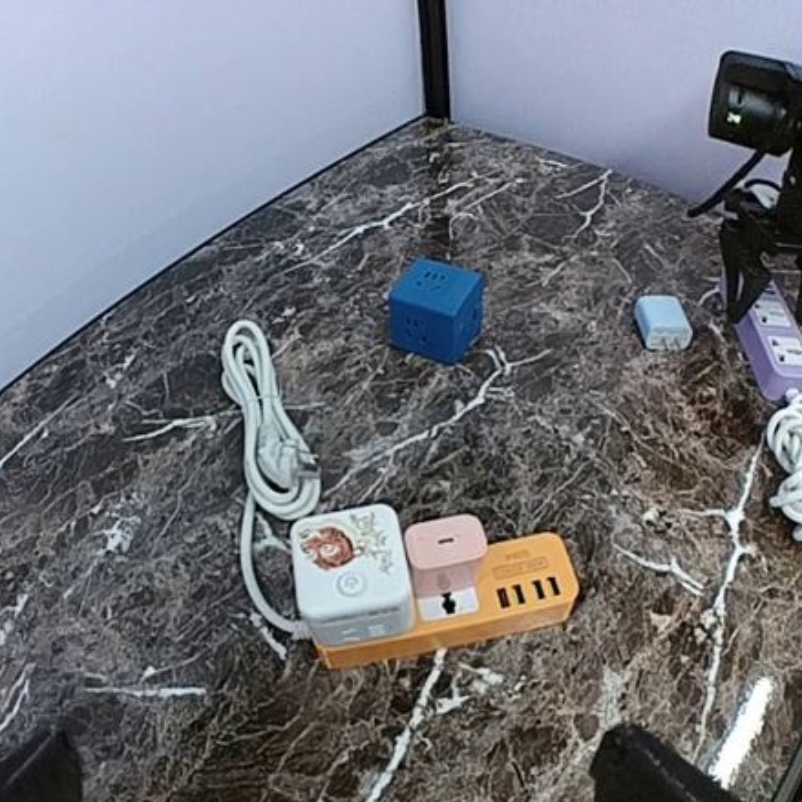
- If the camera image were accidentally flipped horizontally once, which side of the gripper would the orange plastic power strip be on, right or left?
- Left.
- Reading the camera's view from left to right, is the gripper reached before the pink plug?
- Yes.
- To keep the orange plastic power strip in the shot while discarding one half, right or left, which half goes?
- Left.
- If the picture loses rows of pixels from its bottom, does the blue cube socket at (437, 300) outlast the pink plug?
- Yes.
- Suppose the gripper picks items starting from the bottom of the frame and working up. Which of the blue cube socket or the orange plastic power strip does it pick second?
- The blue cube socket.
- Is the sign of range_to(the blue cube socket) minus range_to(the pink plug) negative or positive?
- Positive.
